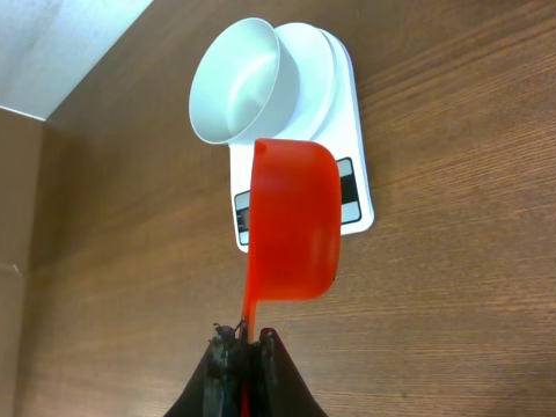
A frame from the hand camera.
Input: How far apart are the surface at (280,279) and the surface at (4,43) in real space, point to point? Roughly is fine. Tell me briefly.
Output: roughly 930 mm
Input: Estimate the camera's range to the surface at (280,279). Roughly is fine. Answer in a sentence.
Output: It's 93 mm away.
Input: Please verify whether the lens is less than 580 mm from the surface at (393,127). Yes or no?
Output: Yes.
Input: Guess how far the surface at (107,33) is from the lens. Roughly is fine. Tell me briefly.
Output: Approximately 741 mm.
